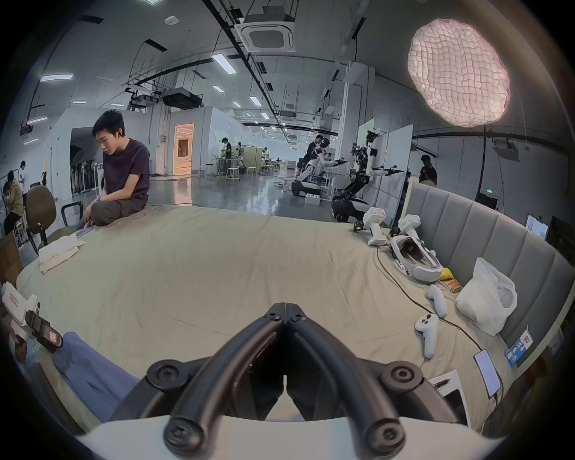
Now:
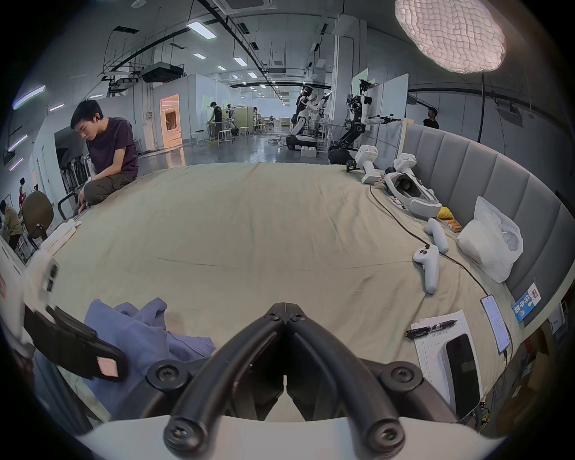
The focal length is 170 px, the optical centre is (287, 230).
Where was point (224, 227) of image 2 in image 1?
[240, 293]
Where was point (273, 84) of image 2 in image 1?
[283, 126]
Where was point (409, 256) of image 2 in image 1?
[411, 325]
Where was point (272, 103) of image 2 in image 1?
[280, 145]
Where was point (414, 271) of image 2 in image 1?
[415, 339]
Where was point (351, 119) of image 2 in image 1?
[356, 169]
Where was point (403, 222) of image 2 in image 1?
[407, 290]
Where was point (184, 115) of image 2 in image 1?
[196, 145]
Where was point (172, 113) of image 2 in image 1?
[185, 141]
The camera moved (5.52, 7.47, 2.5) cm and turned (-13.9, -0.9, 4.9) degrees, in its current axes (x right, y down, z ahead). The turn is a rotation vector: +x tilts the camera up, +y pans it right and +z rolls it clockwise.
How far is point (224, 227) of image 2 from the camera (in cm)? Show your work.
In image 1: (240, 293)
Lens distortion: small
Without the rotation = (240, 293) rotated by (13.9, 0.9, -4.9) degrees = (249, 252)
Disparity in x = 249 - 224 = 25 px
Pixels from centre = 249 - 287 = -38 px
Depth = (focal length * move right - pixels from centre * move ahead) / disparity = (170 * 5.52 - (-38) * 2.5) / 25 = (938.4 - (-95)) / 25 = 1033.4 / 25 = 41.3 cm
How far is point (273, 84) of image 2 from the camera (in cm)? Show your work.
In image 1: (283, 126)
Lens distortion: too large to triangulate
Depth: about 485.6 cm
